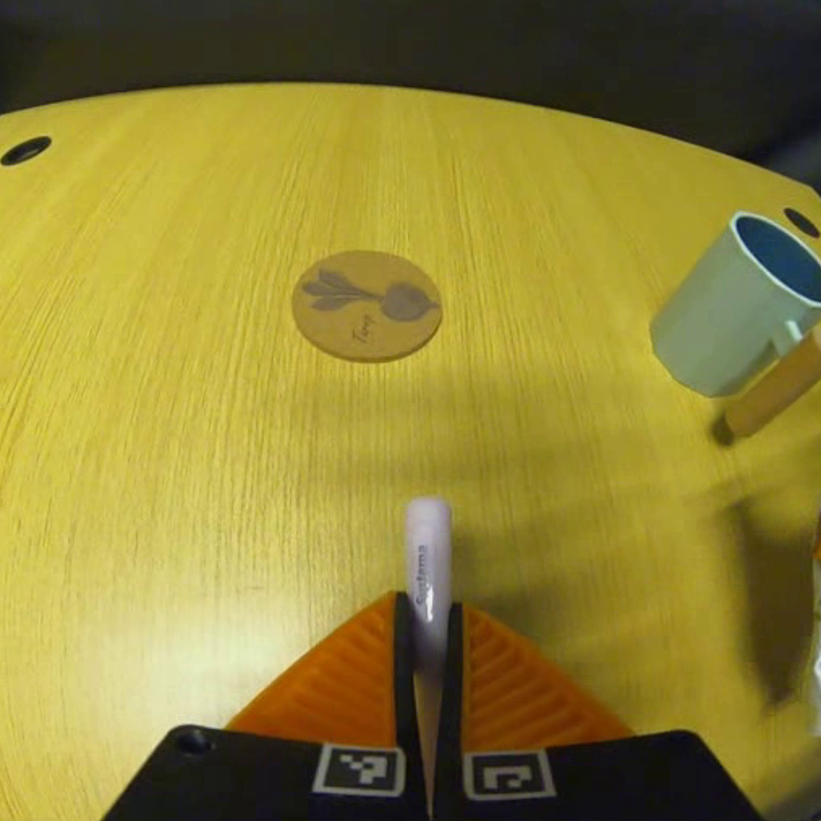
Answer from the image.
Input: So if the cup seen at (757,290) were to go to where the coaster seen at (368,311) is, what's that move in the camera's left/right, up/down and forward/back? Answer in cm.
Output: left 19.8 cm, down 0.6 cm and forward 6.5 cm
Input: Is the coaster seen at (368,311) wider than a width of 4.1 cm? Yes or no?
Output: yes
